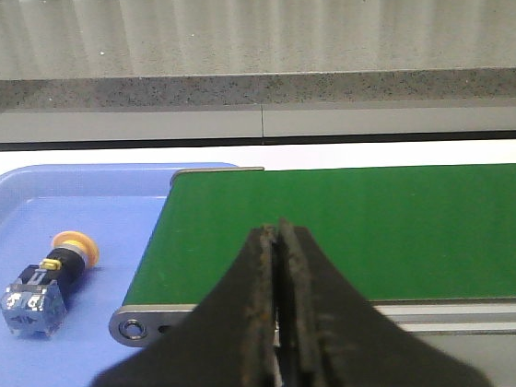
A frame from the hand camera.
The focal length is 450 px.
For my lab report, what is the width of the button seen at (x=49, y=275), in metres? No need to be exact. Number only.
0.04
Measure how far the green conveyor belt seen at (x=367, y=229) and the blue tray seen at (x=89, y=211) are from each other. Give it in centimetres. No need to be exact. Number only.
29
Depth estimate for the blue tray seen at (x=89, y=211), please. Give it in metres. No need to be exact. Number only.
0.45
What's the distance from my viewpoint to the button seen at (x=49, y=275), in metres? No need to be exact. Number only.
0.33
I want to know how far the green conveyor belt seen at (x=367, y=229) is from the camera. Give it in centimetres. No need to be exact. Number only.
31
